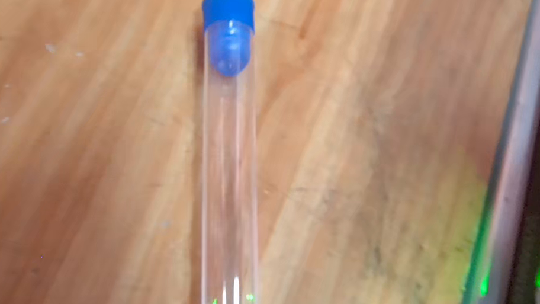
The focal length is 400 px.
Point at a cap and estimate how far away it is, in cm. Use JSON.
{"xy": [219, 4], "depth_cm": 11.8}
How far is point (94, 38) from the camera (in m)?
0.13
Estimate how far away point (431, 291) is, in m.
0.12
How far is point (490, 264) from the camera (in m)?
0.12
